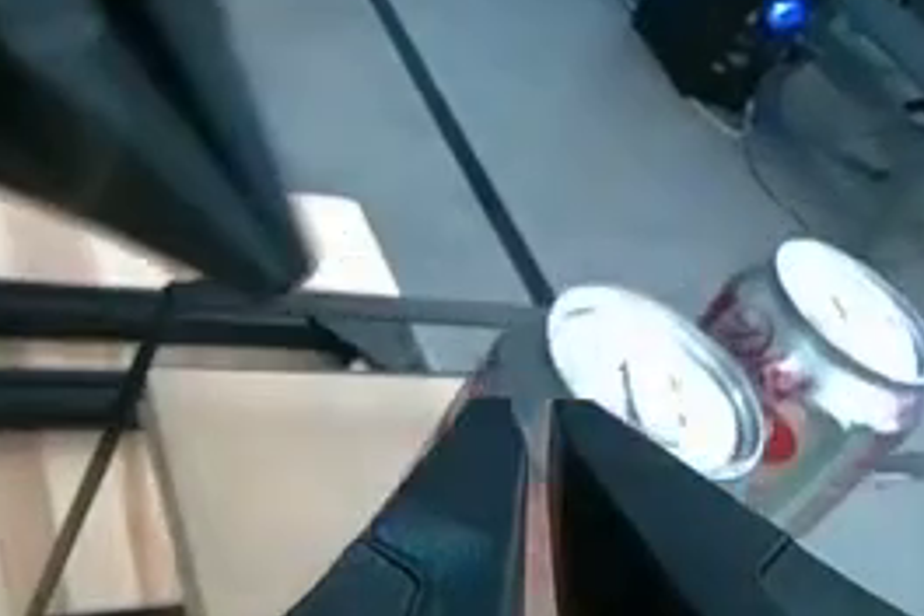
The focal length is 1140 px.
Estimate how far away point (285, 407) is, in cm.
36.0
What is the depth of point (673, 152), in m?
3.050
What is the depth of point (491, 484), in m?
0.083
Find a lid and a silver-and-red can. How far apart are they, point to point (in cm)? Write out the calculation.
Lid: pixel (638, 362), depth ≈ 24.8 cm
Silver-and-red can: pixel (817, 323), depth ≈ 30.0 cm
Gap in the image plane ≈ 5.6 cm
Depth gap = 30.0 - 24.8 = 5.2 cm
Straight-line distance = √(gap in the image plane² + depth gap²) = √(5.6² + 5.2²) = 7.6 cm
